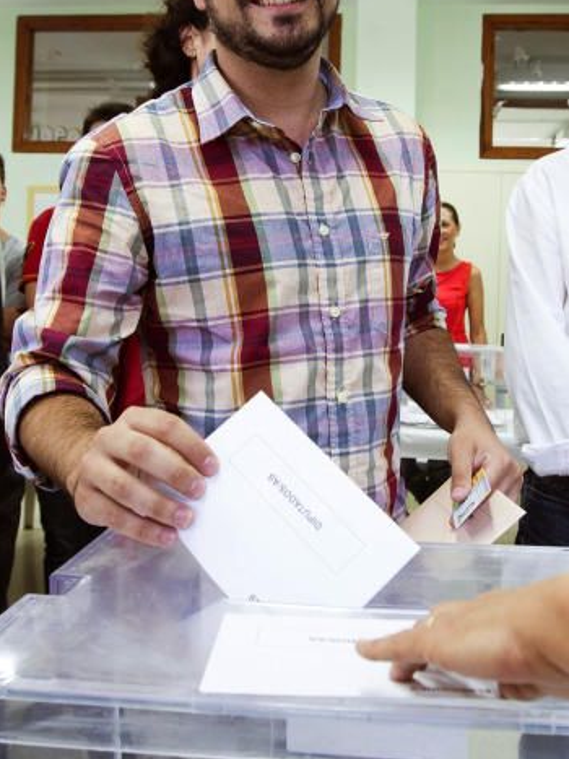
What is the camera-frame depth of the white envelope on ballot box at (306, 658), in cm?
60.7
